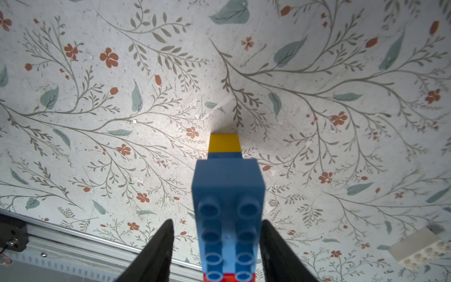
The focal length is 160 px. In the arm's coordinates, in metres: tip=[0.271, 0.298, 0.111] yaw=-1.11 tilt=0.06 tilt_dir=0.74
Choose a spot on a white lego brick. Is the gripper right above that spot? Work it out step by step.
White lego brick: pixel (406, 248)
Spot straight below the gripper: (219, 228)
Offset right in the picture ~ 0.308 m
Offset up in the picture ~ -0.175 m
Picture right, in the arm's axes = (cos(yaw), sin(yaw)) = (cos(-1.11), sin(-1.11)) = (0.445, -0.896)
Picture up, in the arm's axes = (-sin(yaw), cos(yaw)) = (0.896, 0.445)
Move = offset right * picture right + offset up * picture up = 0.308 * (0.445, -0.896) + (-0.175) * (0.896, 0.445) = (-0.020, -0.354) m
New position = tip + move = (0.271, 0.298) + (-0.020, -0.354) = (0.251, -0.056) m
Length of the move = sqrt((-0.020)**2 + (-0.354)**2) = 0.355 m
Lined up (within 0.02 m)? 0.355 >= 0.02, so no
